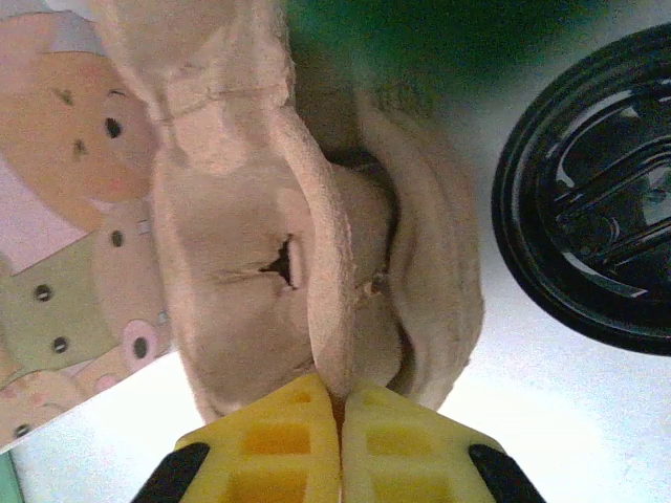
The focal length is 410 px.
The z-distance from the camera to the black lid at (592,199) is 134mm.
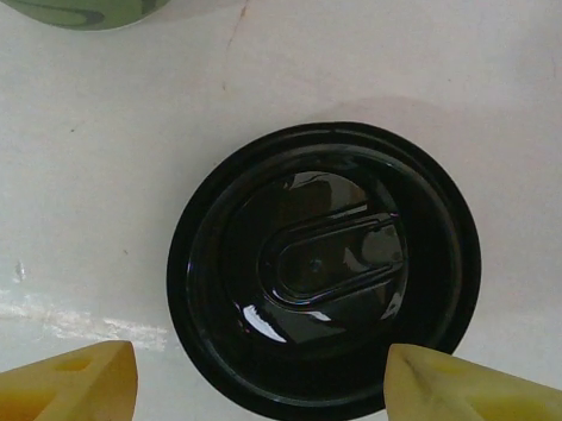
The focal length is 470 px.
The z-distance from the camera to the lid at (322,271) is 147mm.
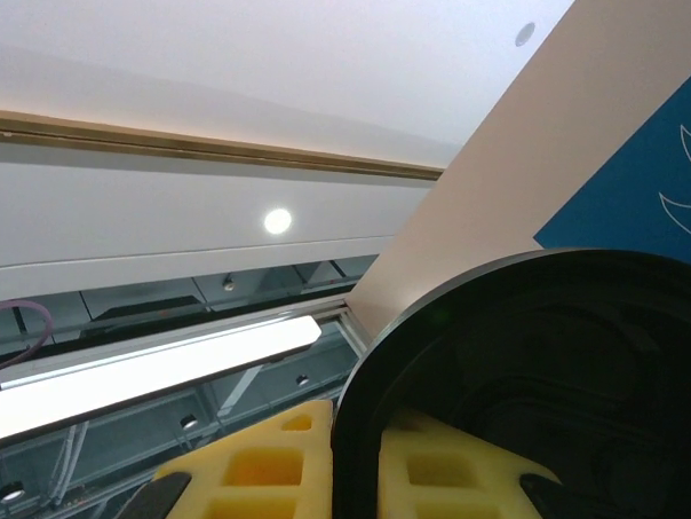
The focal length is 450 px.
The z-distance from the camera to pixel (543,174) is 661mm.
